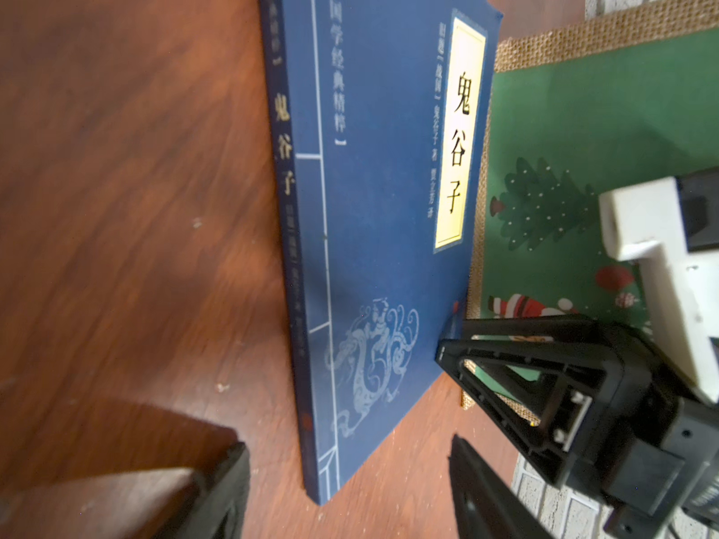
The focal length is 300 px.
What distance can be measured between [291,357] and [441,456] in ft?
0.62

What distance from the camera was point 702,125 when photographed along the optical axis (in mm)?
154

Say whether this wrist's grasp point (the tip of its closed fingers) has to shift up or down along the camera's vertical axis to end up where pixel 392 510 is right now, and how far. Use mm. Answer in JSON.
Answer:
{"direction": "down", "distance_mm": 85}

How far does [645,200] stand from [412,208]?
104 millimetres

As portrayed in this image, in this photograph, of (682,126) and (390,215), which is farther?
(682,126)

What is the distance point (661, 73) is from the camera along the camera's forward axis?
0.520 feet

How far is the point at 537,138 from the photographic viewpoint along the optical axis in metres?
0.20

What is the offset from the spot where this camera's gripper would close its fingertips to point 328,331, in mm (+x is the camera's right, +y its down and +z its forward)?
(-9, -32, 10)

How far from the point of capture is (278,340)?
97 mm

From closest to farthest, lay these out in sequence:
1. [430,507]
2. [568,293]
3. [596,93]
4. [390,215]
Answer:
[390,215] < [596,93] < [568,293] < [430,507]

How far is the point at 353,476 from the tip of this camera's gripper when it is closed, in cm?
6.4

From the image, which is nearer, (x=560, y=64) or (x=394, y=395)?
(x=394, y=395)

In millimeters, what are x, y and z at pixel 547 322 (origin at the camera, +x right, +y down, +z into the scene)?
(115, 30, 187)

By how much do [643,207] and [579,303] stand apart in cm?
7.4

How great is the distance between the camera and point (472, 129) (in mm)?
170

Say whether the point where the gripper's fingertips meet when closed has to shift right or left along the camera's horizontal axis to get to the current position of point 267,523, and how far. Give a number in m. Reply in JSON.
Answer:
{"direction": "left", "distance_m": 0.031}

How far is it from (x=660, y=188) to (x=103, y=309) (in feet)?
0.67

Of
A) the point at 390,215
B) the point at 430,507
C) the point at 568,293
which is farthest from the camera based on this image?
the point at 430,507

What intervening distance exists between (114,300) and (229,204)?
3.2cm

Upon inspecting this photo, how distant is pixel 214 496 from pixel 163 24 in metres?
0.10

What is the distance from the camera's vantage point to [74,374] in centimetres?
5.9

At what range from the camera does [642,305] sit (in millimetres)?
175

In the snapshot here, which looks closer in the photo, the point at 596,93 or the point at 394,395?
the point at 394,395

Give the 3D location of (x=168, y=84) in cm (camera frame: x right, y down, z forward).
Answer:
(-4.1, -3.7, 6.4)

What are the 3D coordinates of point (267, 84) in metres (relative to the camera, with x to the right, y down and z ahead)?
(-0.025, -0.046, 0.081)

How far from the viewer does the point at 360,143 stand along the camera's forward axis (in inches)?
3.97

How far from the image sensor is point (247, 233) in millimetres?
83
